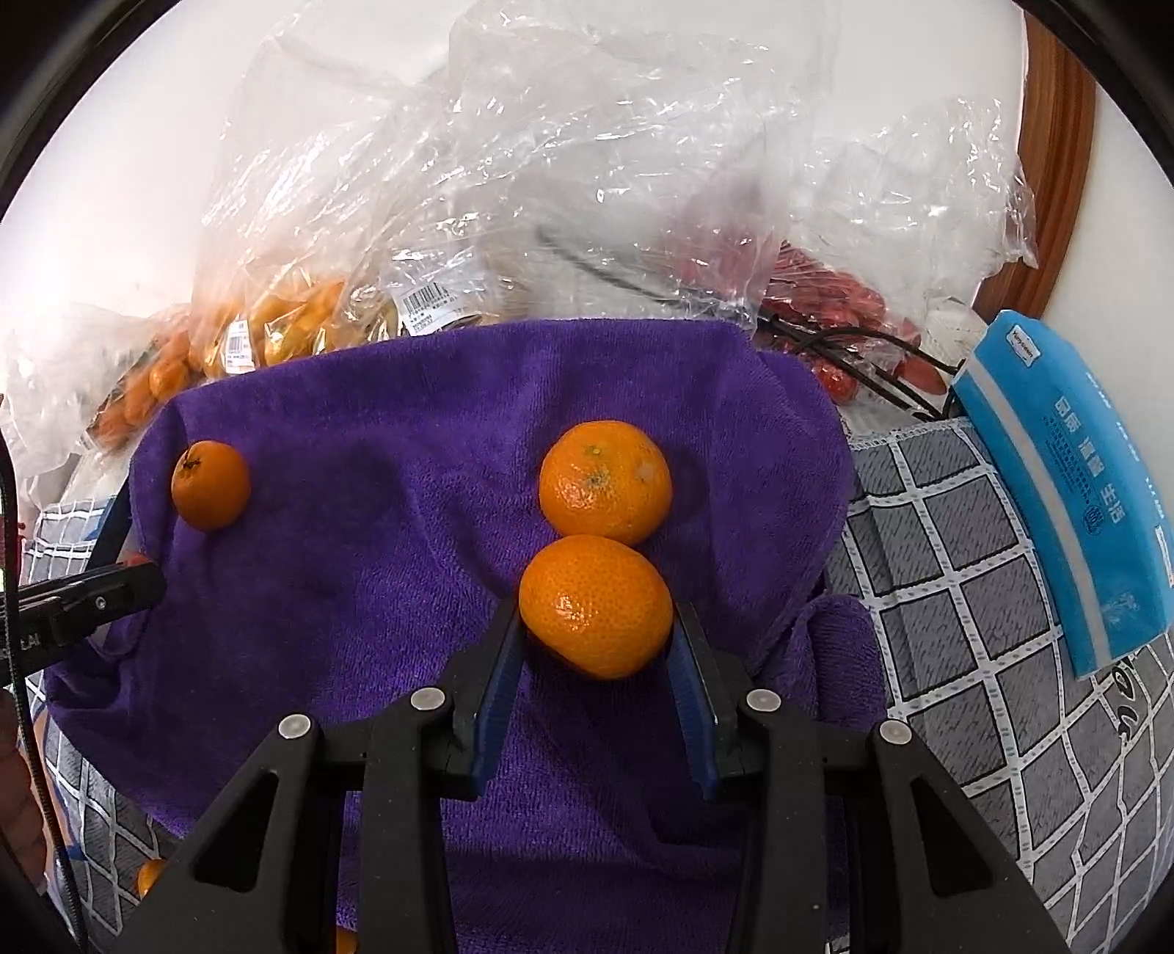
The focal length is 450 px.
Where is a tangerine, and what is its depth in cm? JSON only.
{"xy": [210, 478], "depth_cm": 14.2}
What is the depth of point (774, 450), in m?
0.138
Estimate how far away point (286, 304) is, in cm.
21.5
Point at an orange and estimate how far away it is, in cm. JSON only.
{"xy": [593, 597], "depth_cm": 10.2}
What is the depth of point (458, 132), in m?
0.153
